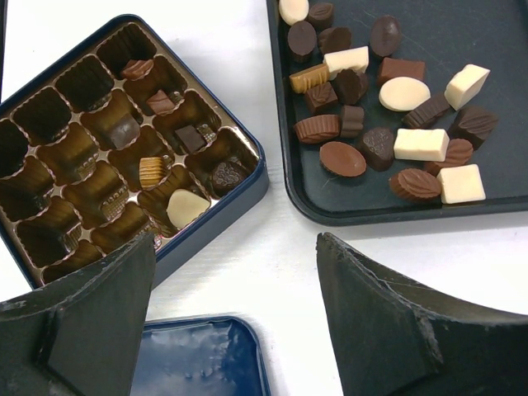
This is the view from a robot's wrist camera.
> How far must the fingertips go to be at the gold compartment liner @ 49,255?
Approximately 19.2 centimeters
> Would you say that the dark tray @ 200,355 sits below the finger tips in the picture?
Yes
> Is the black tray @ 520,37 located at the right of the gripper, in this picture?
Yes
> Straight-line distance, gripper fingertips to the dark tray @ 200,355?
Approximately 15.8 centimeters
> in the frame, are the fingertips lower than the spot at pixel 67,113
Yes
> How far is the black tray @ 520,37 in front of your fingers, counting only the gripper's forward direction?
Approximately 21.6 centimeters
